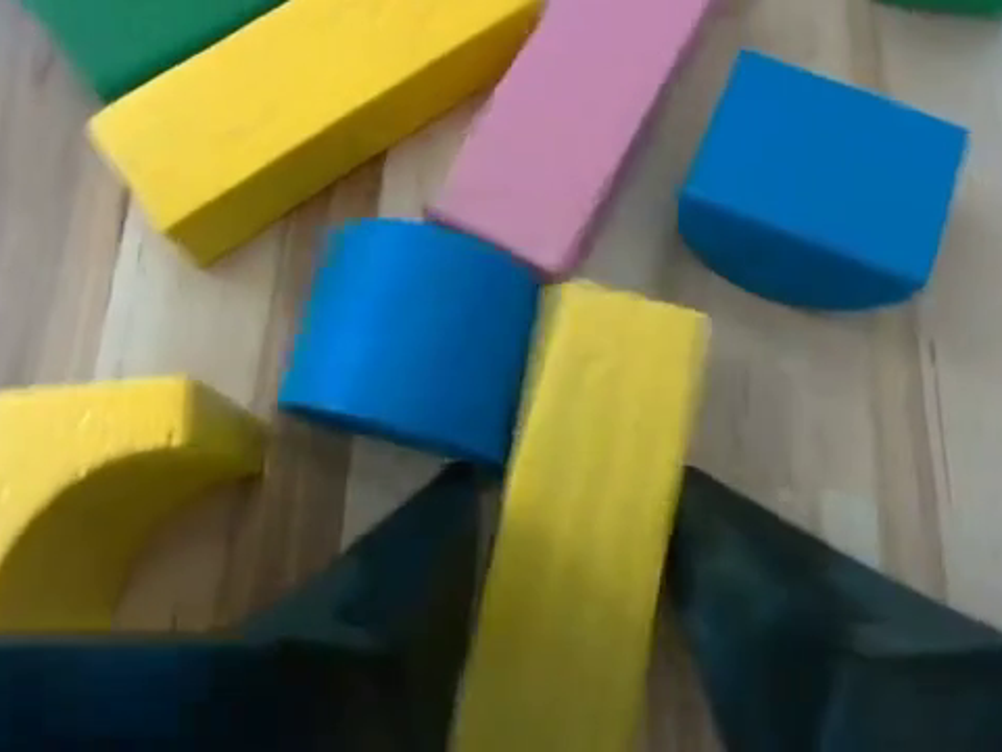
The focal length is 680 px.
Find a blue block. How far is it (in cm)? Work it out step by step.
Position in the image: (819, 186)
Opposite edges: (697, 152), (941, 239)
Size in pixels = √((941 − 697)² + (239 − 152)²) = 259 px
Real size ≈ 3.4 cm
Depth = focal length × real size ÷ size in pixels = 680 × 3.4 ÷ 259 = 8.9 cm
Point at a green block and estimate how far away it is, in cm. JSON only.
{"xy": [124, 38], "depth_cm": 10.1}
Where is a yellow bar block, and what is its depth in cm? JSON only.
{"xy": [560, 654], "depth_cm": 7.8}
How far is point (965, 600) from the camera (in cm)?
9.5
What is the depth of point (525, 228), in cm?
9.1
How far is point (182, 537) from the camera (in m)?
0.091
